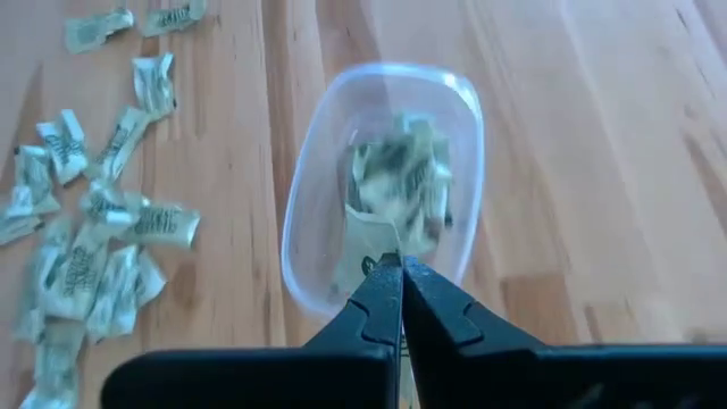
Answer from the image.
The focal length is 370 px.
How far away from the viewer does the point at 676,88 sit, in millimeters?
Around 241 millimeters.
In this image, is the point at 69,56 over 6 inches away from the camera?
Yes.
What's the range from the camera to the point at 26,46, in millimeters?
That's 313 millimeters.
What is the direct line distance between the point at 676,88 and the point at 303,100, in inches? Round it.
My estimate is 10 inches.
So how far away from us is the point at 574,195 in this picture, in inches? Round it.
9 inches from the camera.
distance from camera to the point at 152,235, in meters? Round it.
Estimated at 0.25 meters.
